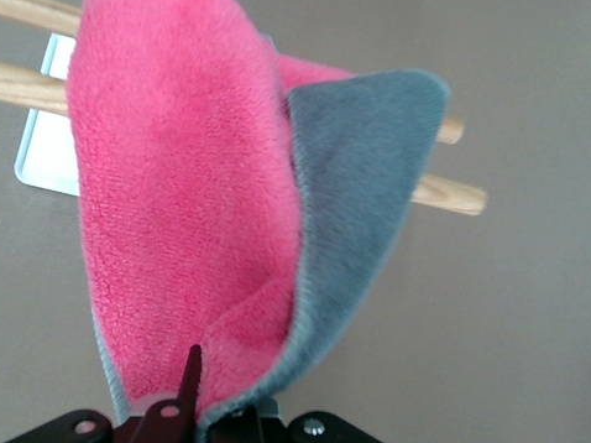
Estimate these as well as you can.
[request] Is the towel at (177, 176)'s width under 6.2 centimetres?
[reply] Nope.
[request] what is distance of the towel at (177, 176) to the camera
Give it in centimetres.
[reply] It's 16.6 centimetres away.
